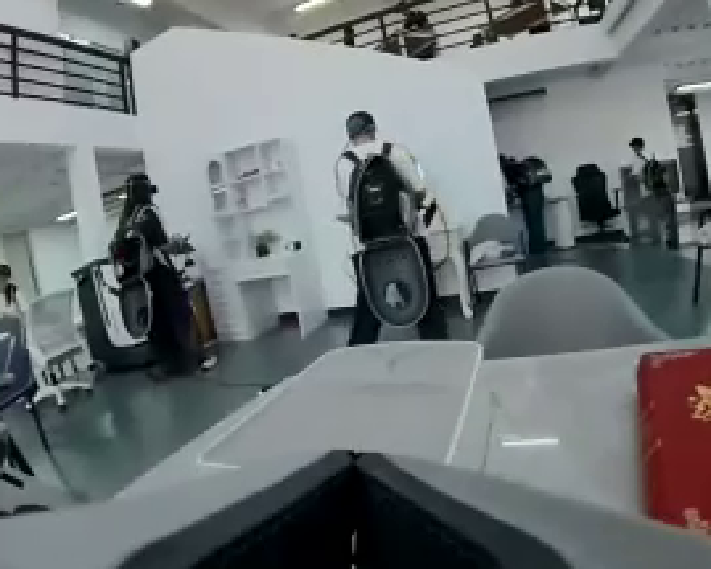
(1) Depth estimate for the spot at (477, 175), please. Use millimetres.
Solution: approx. 3308 millimetres
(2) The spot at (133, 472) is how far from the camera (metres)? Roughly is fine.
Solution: approx. 1.77 metres
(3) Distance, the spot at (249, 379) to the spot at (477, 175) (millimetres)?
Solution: approx. 2483 millimetres
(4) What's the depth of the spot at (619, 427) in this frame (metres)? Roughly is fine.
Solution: approx. 0.35 metres
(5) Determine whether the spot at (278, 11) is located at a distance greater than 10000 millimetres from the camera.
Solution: no
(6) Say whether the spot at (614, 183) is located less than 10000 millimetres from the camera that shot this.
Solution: yes
